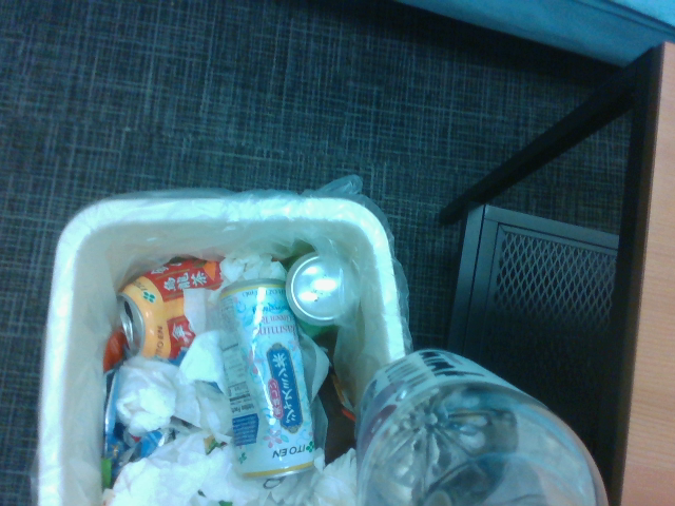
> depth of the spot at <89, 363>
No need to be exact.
The z-distance from the camera to the spot at <89, 363> is 46 cm.
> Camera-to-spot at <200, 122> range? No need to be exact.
The spot at <200, 122> appears at a camera distance of 83 cm.
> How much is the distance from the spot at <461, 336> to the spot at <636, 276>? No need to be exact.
Straight-line distance, the spot at <461, 336> to the spot at <636, 276>: 37 cm.
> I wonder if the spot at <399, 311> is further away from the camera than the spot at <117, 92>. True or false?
False.
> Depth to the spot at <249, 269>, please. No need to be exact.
From the viewpoint of this photo, the spot at <249, 269> is 54 cm away.
